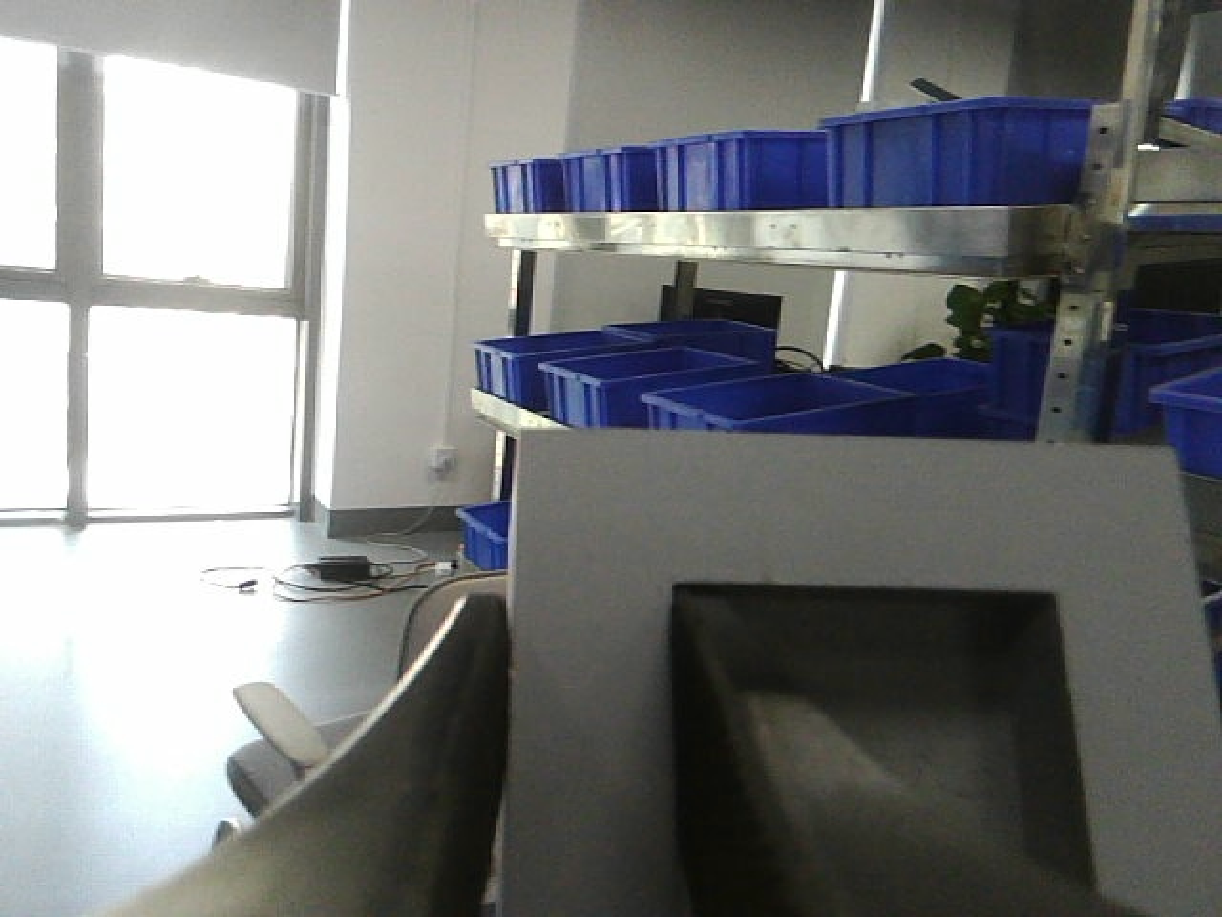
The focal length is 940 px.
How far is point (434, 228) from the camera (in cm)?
354.0
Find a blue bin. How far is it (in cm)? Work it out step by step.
Position in the image: (592, 390)
Edges: (548, 400), (751, 375)
Apparent size = √((751 - 548)² + (400 - 375)²) = 205 px
Physical size ≈ 51.6 cm
Depth = focal length · physical size / apparent size = 940 · 51.6 / 205 = 236.6 cm
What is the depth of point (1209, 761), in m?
0.11
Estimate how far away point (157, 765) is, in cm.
213.7
